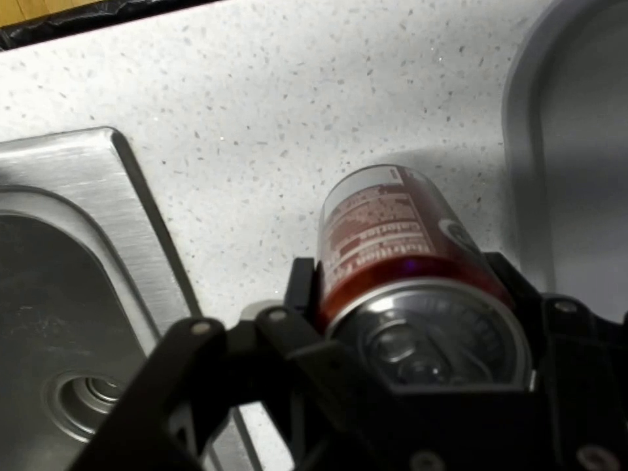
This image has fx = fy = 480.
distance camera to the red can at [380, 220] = 6.1 inches
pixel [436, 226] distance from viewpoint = 5.9 inches
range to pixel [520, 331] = 5.1 inches
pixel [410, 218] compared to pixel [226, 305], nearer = pixel [410, 218]
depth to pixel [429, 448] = 2.8 inches
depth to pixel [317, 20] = 8.3 inches
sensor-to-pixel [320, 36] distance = 8.4 inches
